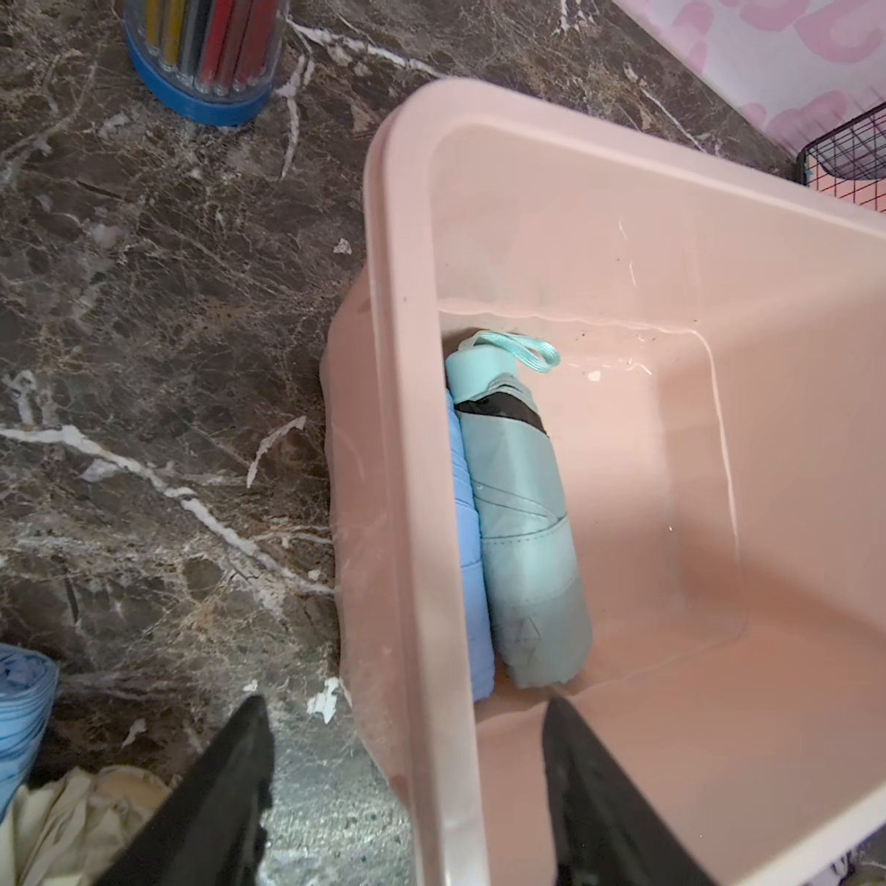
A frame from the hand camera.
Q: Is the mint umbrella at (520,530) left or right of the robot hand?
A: right
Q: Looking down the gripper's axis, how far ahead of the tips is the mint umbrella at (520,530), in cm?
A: 12.6 cm
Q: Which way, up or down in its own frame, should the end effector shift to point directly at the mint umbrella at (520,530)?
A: down
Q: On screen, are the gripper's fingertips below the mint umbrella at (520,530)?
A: yes
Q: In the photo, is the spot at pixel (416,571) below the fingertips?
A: no
